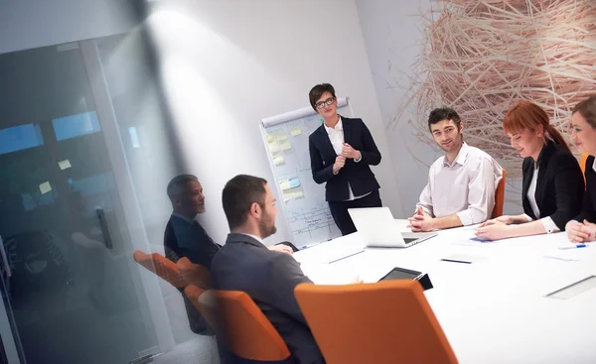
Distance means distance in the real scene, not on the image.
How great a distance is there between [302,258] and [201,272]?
1.75 metres

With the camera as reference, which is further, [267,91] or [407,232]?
[267,91]

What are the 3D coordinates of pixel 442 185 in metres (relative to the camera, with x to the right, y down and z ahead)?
(0.87, 0.02, 2.91)

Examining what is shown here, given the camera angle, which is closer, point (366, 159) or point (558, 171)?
point (558, 171)

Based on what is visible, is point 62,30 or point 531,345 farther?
point 531,345

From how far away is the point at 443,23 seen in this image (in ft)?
12.9

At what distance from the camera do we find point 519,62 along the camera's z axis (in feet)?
11.0

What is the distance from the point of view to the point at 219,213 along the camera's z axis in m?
0.80

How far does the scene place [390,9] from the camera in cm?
456

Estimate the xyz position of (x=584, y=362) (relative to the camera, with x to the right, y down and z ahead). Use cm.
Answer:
(55, 35, 93)

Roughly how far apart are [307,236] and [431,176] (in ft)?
5.34

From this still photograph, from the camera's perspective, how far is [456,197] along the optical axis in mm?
2820

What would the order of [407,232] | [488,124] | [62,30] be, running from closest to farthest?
[62,30], [407,232], [488,124]

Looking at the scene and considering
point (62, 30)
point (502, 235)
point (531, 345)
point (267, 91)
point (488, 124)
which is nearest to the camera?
point (62, 30)

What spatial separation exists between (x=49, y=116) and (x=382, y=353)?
0.77 m

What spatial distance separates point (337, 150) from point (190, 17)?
309cm

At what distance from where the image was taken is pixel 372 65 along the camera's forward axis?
4973 millimetres

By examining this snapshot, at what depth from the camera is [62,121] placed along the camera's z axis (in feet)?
2.26

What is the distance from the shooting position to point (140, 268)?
755mm

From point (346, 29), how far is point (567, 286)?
406 cm

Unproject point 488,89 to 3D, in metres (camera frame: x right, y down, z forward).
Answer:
(1.41, -0.68, 3.60)

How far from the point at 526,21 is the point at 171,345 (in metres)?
3.29

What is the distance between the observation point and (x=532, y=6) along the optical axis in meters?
3.19
